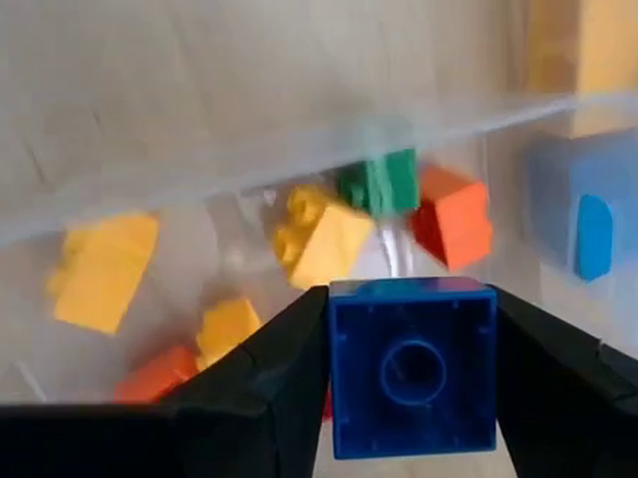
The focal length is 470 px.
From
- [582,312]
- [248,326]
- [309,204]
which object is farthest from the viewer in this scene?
[582,312]

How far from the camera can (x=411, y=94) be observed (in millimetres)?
192

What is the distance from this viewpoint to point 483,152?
0.689 feet

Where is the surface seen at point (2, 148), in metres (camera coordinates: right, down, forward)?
(-0.104, -0.030, 0.163)

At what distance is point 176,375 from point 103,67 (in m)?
0.112

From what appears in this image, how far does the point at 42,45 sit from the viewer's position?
0.155 m

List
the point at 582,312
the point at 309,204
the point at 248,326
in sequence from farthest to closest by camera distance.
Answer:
1. the point at 582,312
2. the point at 248,326
3. the point at 309,204

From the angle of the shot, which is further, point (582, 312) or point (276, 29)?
point (582, 312)

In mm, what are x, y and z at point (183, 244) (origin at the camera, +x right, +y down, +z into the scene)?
(-53, 2, 191)

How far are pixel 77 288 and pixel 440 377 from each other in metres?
0.116

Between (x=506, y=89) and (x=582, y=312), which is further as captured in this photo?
(x=582, y=312)

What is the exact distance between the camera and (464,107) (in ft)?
0.654

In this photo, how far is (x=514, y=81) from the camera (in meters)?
0.200

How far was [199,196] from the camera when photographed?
0.607 feet

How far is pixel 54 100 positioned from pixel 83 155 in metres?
0.019

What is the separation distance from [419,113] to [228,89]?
78mm

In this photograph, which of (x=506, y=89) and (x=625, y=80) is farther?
(x=506, y=89)

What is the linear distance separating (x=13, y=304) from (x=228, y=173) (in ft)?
0.305

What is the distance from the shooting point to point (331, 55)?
0.585 ft

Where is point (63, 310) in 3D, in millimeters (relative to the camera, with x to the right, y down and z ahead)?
(-79, 22, 152)

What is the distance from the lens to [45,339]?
0.191 meters

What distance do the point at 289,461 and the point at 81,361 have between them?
159 millimetres

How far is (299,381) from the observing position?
2.88 inches
